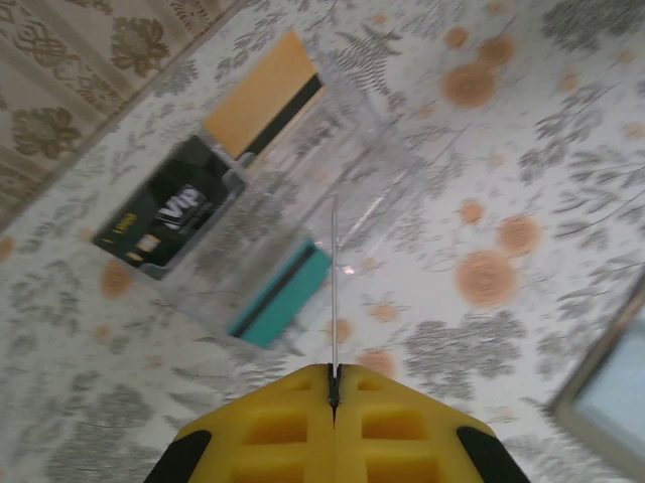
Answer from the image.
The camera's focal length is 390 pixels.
> Depth-wise, which is further back, point column 305, row 142 or the yellow card at pixel column 264, row 96?
point column 305, row 142
> Which one is closer to the lens, the black Vip card at pixel column 165, row 216 or point column 492, row 67, in this image?
black Vip card at pixel column 165, row 216
> If you measured from the camera, would the teal card at pixel column 282, row 292 or point column 249, row 238 be closer?
teal card at pixel column 282, row 292
> depth from camera for point column 465, row 106
(Unit: millimetres) Digits only.
337
> Point column 41, row 342 and point column 216, row 212: which is further from the camera?
point column 41, row 342
> Depth estimate for point column 568, row 416, please. (Unit: millimetres) Digits only.
248
